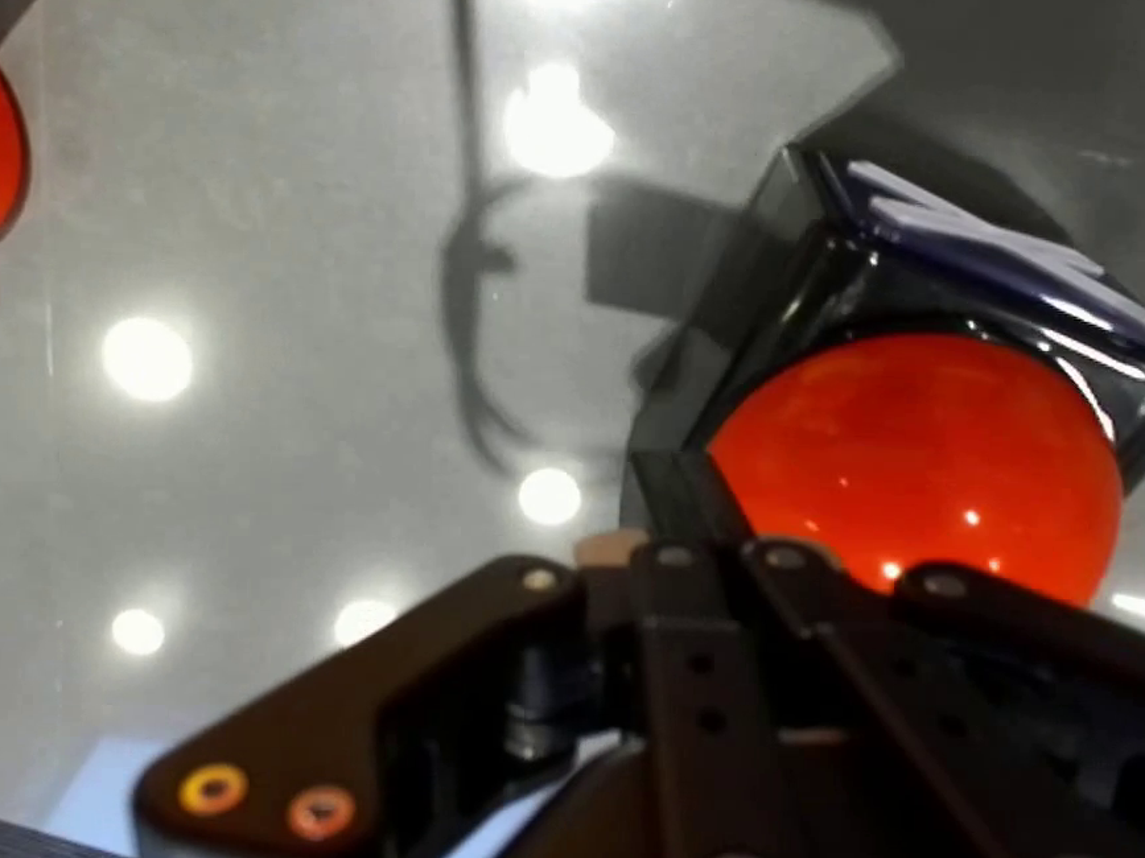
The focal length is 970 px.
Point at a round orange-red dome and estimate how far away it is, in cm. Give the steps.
Location: (917, 450)
Endpoints: (710, 447), (1119, 477)
Span in the image = sqrt((1119 - 710)^2 + (477 - 447)^2) = 410 px
True span ≈ 8.0 cm
Distance = focal length * true span / span in the image = 970 * 8.0 / 410 = 18.9 cm
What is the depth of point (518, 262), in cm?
30.0
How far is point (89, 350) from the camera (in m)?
0.343
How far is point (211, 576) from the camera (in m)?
0.386
